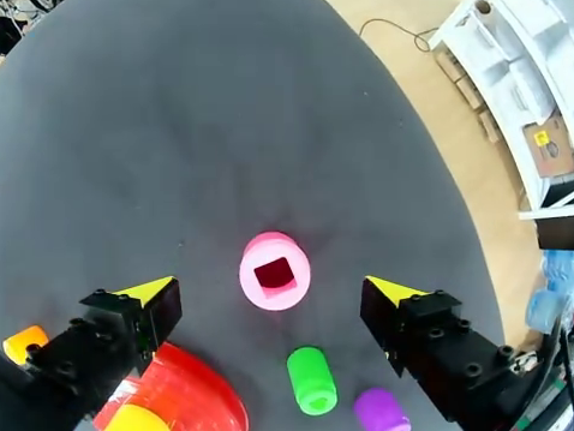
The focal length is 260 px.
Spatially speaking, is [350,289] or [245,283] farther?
[350,289]

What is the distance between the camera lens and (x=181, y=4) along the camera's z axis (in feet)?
0.558

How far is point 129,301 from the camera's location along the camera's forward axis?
67 mm

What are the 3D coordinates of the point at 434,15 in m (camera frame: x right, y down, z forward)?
(0.935, -1.206, 0.995)

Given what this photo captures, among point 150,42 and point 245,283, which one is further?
point 150,42

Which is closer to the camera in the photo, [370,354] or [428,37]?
[370,354]

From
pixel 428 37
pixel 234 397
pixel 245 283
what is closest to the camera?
pixel 245 283

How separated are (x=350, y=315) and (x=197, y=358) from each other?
121mm

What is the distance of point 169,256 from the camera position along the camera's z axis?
0.166 metres

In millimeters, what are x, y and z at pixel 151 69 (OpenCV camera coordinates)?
(-116, -123, 168)

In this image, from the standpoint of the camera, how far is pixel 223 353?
16.7cm

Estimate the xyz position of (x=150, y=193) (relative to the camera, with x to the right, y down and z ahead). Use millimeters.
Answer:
(-99, -14, 166)

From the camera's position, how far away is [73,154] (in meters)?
0.159

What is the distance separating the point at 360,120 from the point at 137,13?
25.3 centimetres

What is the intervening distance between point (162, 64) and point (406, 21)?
1.454 metres

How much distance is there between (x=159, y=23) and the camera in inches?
6.62

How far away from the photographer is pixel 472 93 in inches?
36.98

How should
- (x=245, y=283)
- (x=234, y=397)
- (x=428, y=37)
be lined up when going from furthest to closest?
1. (x=428, y=37)
2. (x=234, y=397)
3. (x=245, y=283)

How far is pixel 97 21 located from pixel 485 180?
1485mm

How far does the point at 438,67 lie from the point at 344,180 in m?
1.320

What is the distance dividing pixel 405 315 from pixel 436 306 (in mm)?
11

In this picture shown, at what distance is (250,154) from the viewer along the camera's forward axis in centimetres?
17.4

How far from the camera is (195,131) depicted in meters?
0.170
